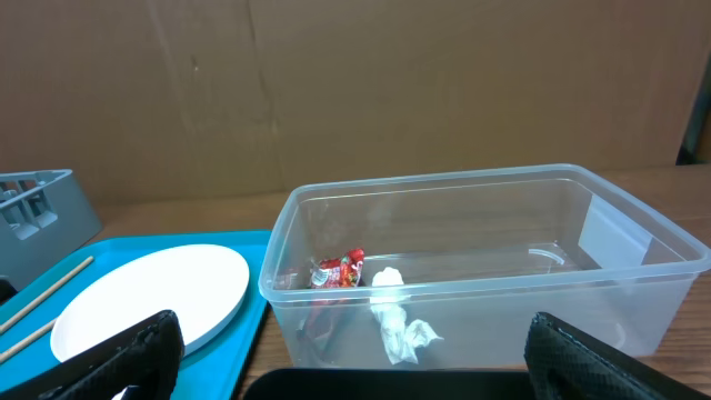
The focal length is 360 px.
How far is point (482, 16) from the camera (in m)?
0.52
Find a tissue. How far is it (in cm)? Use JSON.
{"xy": [403, 338], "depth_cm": 27.9}
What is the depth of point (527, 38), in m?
0.53
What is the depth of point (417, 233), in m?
0.43
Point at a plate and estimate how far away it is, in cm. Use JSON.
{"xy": [189, 279], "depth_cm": 42.4}
